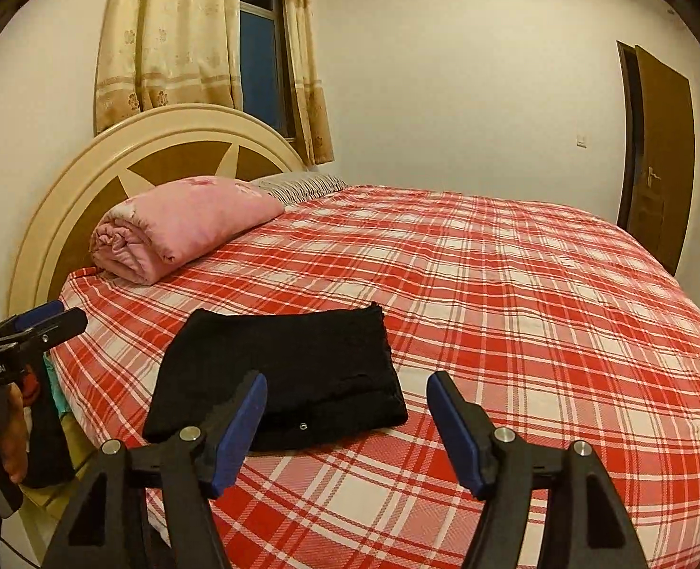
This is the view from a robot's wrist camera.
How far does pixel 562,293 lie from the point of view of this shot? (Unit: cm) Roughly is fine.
48
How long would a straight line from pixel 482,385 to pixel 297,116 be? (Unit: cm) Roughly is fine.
192
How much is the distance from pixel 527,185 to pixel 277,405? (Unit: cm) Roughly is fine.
231
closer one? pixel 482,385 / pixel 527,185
pixel 482,385
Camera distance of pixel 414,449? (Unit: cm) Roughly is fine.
25
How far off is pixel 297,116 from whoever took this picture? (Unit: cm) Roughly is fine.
169
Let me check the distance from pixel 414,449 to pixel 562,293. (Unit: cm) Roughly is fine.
45
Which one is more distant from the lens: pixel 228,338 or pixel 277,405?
pixel 228,338
